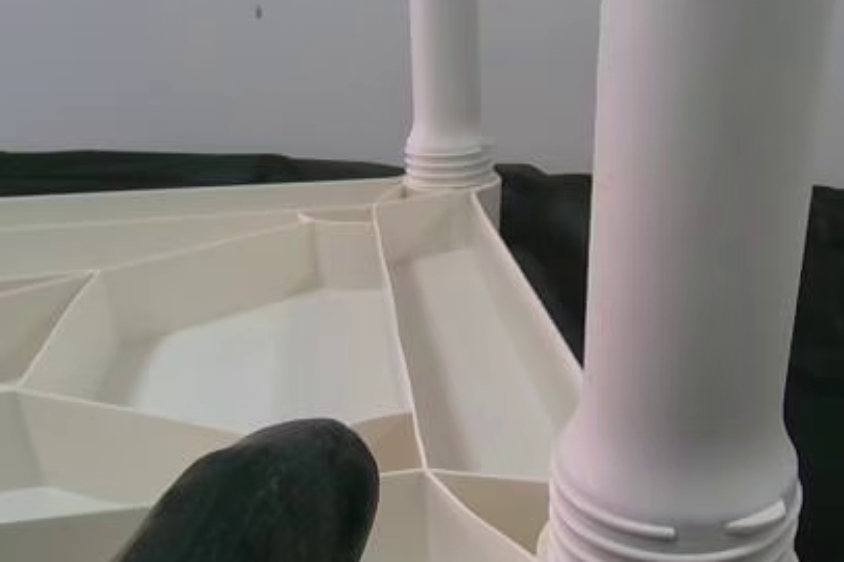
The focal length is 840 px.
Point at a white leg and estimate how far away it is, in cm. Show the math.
Pixel: (674, 471)
Opposite edges: (591, 242), (800, 259)
Apparent span = sqrt((800 - 591)**2 + (259 - 242)**2) = 210 px
Physical span ~ 3.6 cm
Depth = focal length * physical span / apparent span = 840 * 3.6 / 210 = 14.4 cm
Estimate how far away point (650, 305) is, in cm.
14.4
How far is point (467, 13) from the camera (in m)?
0.427
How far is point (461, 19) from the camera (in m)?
0.428
